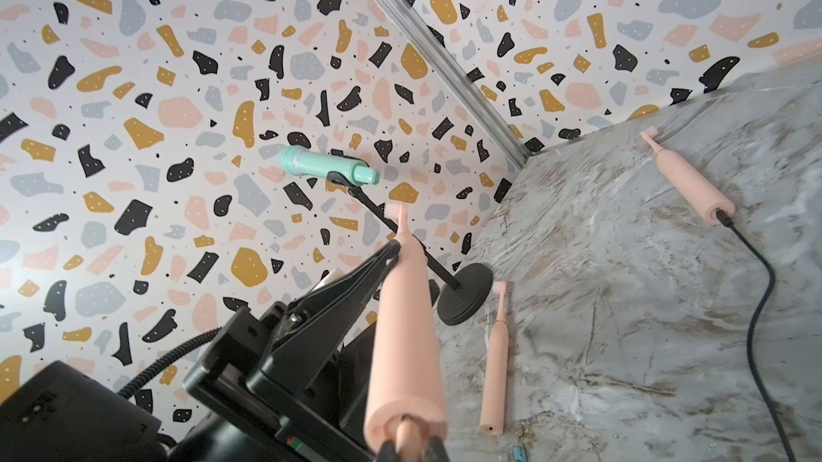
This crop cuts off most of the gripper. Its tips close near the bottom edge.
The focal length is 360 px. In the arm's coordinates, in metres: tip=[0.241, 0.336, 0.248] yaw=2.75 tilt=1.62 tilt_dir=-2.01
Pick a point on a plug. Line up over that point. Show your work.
Plug: pixel (409, 427)
Going straight down, the gripper lands at: (415, 457)
Offset right in the picture ≈ 0.004 m
Offset up in the picture ≈ 0.003 m
Picture right, in the arm's axes = (cos(yaw), sin(yaw)) = (cos(2.75), sin(2.75)) = (-0.924, 0.382)
Picture up, in the arm's axes = (-sin(yaw), cos(yaw)) = (-0.382, -0.924)
Move = offset right * picture right + offset up * picture up = 0.004 * (-0.924, 0.382) + 0.003 * (-0.382, -0.924) = (-0.005, -0.001) m
Target = tip + move = (0.241, 0.336) + (-0.005, -0.001) = (0.236, 0.335) m
Distance to move = sqrt((-0.005)^2 + (-0.001)^2) = 0.005 m
Already lined up (within 0.02 m)? 0.005 < 0.02, so yes
